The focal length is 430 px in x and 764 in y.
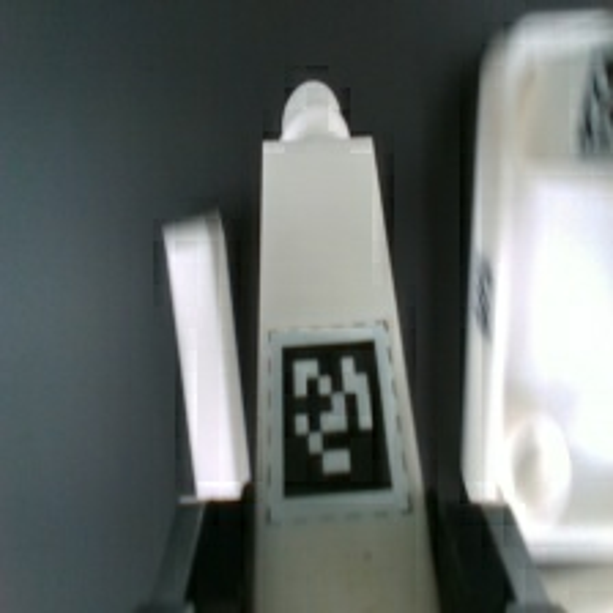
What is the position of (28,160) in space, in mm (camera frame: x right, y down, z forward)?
(-148, -42, 227)

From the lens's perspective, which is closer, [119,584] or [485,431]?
[485,431]

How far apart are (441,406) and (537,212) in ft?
0.25

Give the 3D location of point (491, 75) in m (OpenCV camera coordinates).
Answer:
(0.091, -0.064, 0.219)

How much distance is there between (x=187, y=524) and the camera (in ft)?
0.25

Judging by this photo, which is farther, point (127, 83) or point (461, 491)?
point (461, 491)

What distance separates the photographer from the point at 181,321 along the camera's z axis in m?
0.21

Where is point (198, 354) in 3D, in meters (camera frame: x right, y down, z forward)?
(-0.054, 0.014, 0.209)

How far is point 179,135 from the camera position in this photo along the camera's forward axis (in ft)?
0.74

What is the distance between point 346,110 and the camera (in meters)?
0.23

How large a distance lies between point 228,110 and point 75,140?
0.08 m

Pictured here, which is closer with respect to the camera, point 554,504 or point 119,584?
point 554,504

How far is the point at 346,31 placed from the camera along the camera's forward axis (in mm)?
221

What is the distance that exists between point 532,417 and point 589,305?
0.148 feet

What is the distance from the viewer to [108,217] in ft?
0.76

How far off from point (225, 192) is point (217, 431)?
70 mm

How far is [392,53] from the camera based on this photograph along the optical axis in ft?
0.73

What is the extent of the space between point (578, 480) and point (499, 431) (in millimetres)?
49

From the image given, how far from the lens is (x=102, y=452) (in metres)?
0.24

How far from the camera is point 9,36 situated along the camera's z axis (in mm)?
221

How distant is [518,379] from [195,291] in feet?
0.57
